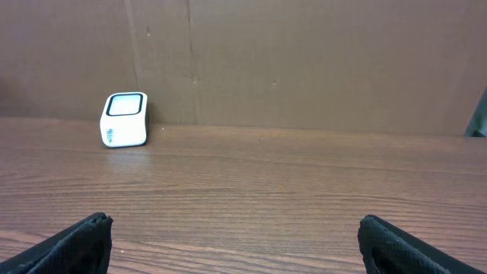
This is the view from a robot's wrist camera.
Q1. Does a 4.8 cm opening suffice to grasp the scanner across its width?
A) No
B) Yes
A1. A

